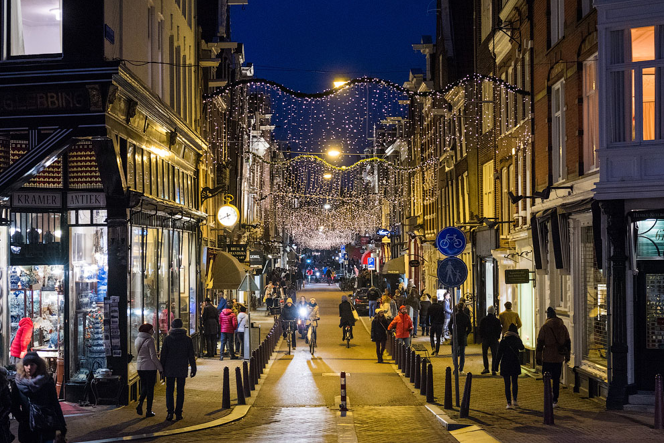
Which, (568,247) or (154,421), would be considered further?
(568,247)

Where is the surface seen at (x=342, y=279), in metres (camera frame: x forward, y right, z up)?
(79.06, 0.96, -5.57)

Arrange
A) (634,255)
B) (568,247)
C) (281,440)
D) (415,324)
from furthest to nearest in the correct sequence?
(415,324) → (568,247) → (634,255) → (281,440)

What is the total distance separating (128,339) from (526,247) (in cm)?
1172

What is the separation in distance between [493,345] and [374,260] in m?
49.1

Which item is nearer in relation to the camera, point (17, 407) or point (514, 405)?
point (17, 407)

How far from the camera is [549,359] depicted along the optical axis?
15.5 m

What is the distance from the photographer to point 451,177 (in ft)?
121

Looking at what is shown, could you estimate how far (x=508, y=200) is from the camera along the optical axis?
26461 millimetres

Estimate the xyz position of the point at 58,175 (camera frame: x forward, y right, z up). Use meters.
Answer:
(18.08, -5.96, 0.99)

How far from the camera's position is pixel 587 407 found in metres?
16.0

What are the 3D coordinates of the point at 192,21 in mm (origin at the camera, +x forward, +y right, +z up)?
(27441, -4627, 6607)

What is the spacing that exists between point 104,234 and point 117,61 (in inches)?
168

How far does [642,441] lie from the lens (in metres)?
12.0

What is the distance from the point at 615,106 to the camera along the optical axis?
15.9 metres

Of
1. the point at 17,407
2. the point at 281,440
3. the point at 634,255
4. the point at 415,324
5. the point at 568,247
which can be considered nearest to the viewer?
the point at 17,407

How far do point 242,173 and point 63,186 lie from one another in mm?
31145

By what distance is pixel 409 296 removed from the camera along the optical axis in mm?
35061

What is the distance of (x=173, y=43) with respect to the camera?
23893mm

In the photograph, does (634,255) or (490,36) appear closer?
(634,255)

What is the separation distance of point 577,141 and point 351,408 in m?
7.66

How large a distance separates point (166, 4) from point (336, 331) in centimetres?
1837

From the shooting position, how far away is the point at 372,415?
15.5 metres
